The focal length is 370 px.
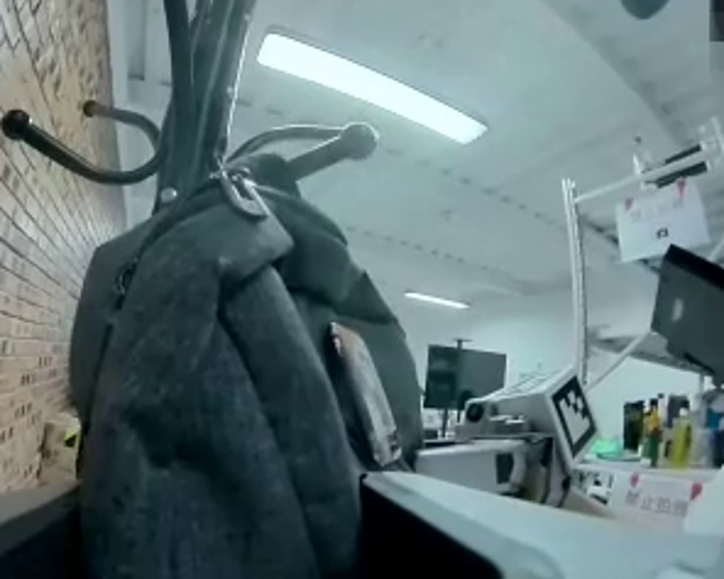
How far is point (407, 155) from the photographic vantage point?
2.84 m

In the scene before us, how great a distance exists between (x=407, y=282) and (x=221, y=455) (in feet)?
14.89

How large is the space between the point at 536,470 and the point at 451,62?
86.64 inches

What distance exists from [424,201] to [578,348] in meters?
2.50

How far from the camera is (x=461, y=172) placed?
3.02 m

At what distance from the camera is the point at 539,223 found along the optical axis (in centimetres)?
376.1

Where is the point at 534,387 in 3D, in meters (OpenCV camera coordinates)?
(0.139, 0.075, 0.294)

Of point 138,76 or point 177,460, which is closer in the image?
point 177,460

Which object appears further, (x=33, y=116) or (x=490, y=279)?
(x=490, y=279)

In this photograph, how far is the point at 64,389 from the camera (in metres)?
1.48

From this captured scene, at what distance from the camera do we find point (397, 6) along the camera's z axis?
1.59m

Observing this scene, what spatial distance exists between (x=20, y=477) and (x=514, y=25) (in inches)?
116.38

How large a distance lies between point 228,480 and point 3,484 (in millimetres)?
1409

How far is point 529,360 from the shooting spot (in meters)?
4.76

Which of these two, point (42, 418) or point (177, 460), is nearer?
point (177, 460)

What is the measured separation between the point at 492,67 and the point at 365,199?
180.4 cm

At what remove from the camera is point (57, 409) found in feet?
4.50

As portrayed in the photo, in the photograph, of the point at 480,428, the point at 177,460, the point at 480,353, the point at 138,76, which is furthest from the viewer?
the point at 480,353

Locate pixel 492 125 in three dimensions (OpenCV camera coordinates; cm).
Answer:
(90.5, -107.2, 244.7)

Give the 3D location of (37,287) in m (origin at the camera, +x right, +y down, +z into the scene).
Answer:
(-1.076, -0.022, 0.928)

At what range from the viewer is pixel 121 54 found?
1348mm

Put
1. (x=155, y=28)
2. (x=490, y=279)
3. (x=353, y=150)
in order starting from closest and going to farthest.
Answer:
(x=353, y=150) → (x=155, y=28) → (x=490, y=279)

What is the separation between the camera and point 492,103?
2.24 metres
